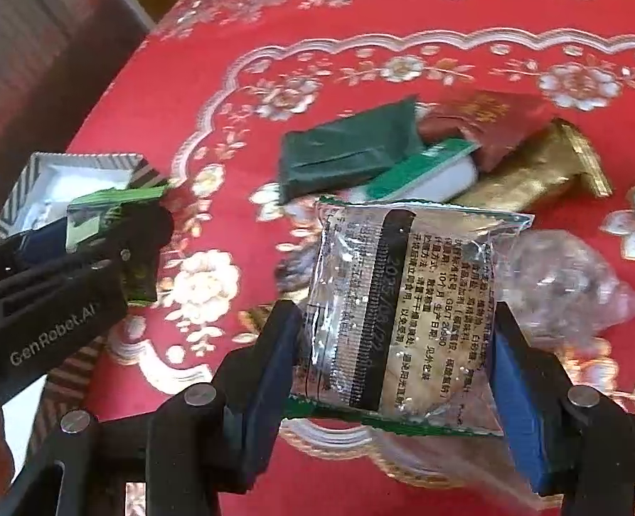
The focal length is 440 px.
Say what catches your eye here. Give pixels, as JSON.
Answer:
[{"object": "crumpled clear wrapper", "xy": [566, 285]}, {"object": "clear wrapped biscuit packet", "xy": [402, 306]}]

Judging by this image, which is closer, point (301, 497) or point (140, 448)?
point (140, 448)

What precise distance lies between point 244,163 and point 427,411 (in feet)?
0.759

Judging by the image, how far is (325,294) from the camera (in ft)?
0.374

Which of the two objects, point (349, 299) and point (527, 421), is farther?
point (349, 299)

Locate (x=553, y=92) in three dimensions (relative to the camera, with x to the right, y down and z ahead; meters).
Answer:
(0.137, -0.096, 0.217)

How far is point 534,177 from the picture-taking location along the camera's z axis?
0.170 metres

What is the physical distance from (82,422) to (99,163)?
308mm

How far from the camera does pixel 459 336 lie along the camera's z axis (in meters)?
0.103

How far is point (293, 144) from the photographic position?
0.879 ft

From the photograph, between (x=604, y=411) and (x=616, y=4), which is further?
(x=616, y=4)

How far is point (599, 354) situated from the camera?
0.510ft

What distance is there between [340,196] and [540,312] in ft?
0.430

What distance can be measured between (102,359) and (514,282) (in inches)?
10.31

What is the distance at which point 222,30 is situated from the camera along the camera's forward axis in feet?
1.336

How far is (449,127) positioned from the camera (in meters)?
0.202

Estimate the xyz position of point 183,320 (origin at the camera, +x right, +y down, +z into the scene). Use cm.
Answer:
(-8.2, 3.9, 25.7)

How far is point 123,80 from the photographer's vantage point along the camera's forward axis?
18.07 inches
